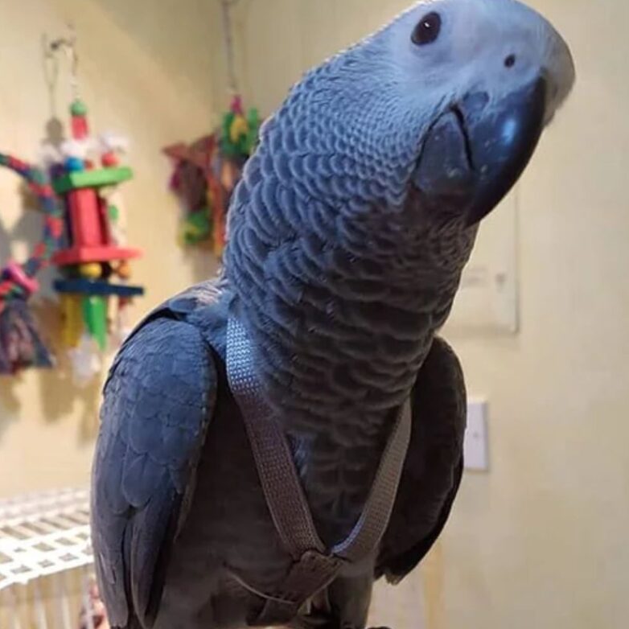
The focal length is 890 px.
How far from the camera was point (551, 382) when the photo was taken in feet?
4.52

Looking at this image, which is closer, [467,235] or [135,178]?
[467,235]

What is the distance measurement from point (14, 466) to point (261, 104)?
852mm

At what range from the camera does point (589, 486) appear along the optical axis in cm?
135

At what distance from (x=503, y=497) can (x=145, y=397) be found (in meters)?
0.83

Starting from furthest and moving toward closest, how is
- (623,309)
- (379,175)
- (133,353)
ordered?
(623,309)
(133,353)
(379,175)

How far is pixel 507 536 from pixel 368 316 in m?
0.85

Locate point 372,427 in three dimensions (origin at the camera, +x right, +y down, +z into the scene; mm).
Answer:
(52, 101, 793)

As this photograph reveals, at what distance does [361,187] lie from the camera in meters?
0.66

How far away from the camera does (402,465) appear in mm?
856

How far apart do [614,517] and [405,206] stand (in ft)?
2.83

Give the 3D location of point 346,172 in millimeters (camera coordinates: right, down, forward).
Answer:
(24, -105, 667)

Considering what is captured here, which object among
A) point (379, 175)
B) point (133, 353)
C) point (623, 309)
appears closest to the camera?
point (379, 175)

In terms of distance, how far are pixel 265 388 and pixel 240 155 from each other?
105 centimetres

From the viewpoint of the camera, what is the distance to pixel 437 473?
93cm

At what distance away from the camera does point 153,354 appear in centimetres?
79

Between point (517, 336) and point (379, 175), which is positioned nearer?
point (379, 175)

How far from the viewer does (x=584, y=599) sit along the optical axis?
4.48 feet

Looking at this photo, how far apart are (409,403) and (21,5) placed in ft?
3.82

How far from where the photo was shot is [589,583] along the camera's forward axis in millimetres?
1358

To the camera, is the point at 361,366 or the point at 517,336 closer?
the point at 361,366

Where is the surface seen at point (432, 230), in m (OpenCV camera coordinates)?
(0.09, -0.06, 0.67)

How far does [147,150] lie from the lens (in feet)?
5.85
